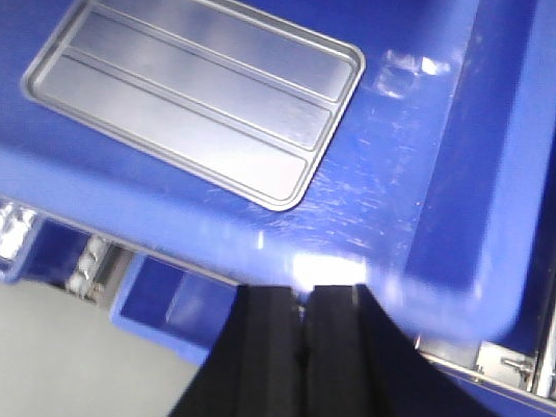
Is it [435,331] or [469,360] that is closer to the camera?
[435,331]

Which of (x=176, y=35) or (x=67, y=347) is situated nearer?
(x=176, y=35)

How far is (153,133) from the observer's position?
1.272ft

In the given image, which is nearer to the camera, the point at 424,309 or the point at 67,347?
the point at 424,309

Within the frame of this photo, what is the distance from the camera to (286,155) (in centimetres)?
37.5

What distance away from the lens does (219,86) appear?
1.326 feet

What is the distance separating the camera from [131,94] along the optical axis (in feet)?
1.32

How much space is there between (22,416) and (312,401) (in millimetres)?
1177

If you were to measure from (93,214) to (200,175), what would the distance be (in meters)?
0.17

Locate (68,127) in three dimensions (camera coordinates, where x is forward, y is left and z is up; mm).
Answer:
(384, 154, 60)

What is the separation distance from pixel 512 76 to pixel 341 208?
15.8cm

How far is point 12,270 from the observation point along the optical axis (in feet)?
2.54

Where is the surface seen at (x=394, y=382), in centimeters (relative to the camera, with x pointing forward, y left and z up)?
(7.6, -1.7, -2.5)

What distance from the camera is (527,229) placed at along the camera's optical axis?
191 mm

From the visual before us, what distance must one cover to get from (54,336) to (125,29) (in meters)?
0.81

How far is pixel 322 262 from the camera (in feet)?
0.62

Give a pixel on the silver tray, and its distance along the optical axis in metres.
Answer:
(195, 78), 0.408 metres

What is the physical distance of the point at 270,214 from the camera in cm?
36.1
